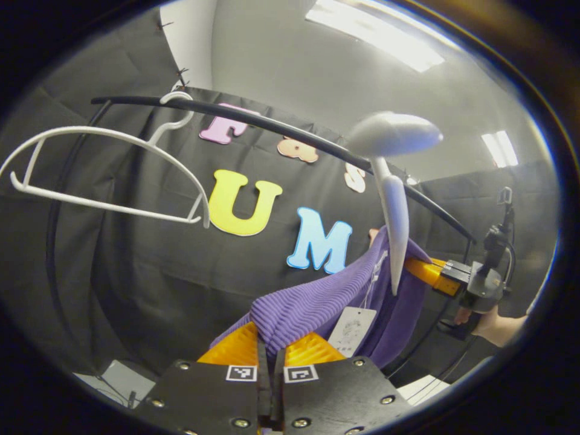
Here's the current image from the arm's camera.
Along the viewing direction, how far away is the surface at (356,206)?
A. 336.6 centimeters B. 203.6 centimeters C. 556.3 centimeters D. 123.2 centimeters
D
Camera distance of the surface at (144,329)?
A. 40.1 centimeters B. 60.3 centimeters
B
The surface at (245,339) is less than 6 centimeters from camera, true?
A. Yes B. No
B
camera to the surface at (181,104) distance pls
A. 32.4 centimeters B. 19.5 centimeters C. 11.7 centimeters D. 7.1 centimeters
B
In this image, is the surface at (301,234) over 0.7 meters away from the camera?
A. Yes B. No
A
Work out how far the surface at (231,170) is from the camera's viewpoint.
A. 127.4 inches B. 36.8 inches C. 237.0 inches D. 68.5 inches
B
